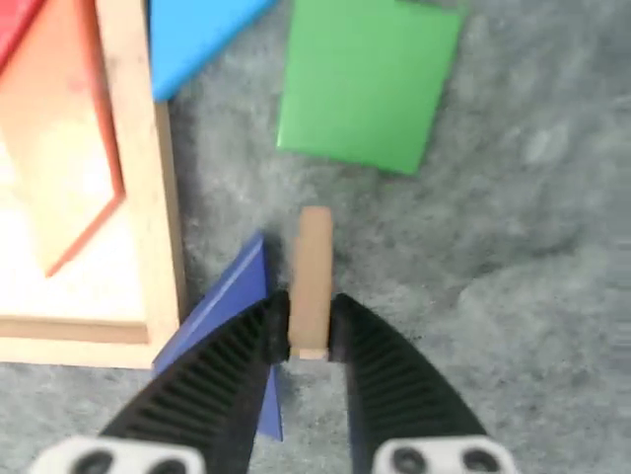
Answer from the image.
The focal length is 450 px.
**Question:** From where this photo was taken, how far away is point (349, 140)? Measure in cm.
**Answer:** About 10.6 cm.

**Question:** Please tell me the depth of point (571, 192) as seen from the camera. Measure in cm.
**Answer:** Roughly 11.6 cm.

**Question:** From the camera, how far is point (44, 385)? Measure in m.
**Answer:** Maybe 0.152 m.

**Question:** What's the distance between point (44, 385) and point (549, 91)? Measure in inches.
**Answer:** Roughly 6.9 in.

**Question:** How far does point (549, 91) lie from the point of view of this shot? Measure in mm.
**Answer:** I'd estimate 107 mm.

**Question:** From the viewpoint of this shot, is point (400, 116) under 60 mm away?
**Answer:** No

